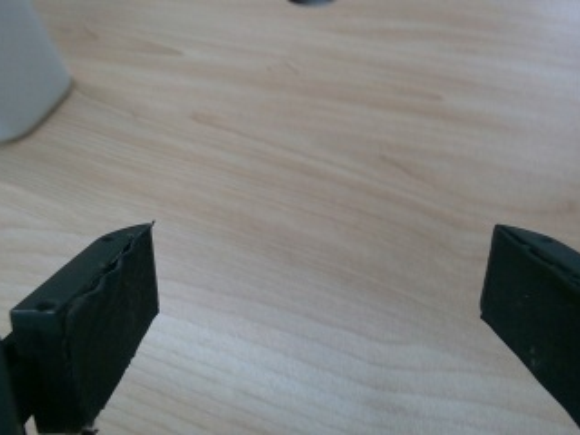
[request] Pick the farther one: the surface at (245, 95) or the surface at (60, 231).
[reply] surface at (245, 95)
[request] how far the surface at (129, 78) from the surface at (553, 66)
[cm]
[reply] 27.9
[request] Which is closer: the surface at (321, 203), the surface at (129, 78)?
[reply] surface at (321, 203)
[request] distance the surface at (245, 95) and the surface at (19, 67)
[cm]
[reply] 12.9
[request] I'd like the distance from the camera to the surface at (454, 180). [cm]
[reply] 21.0
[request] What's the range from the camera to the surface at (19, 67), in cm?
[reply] 21.9
